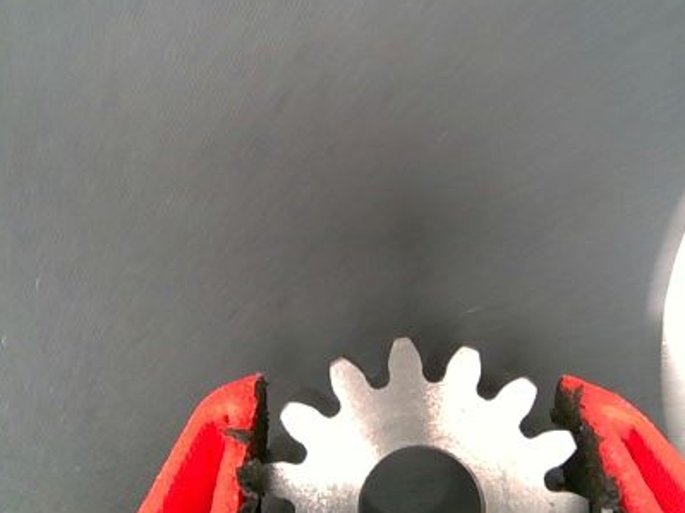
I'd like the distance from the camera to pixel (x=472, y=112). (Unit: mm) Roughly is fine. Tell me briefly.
About 134 mm from the camera.
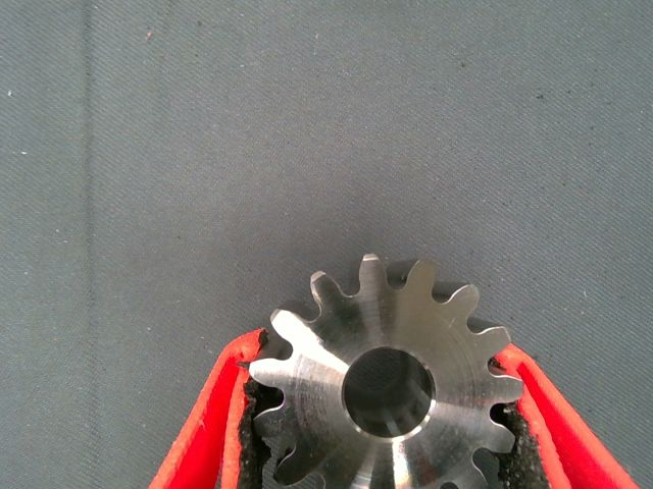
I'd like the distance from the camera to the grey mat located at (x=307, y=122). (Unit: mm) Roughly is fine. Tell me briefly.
About 123 mm from the camera.
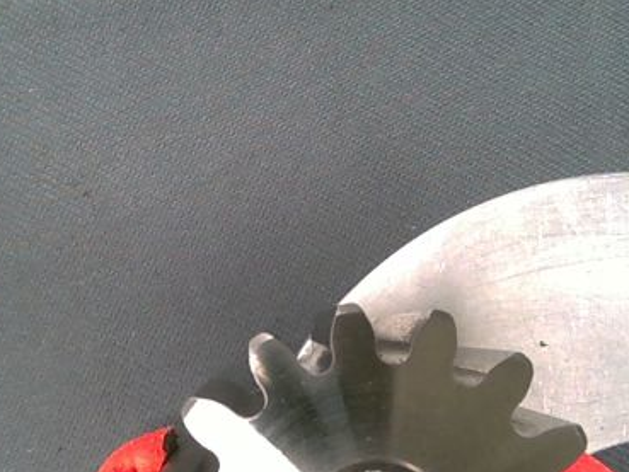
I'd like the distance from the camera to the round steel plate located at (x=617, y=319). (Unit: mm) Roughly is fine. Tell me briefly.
About 111 mm from the camera.
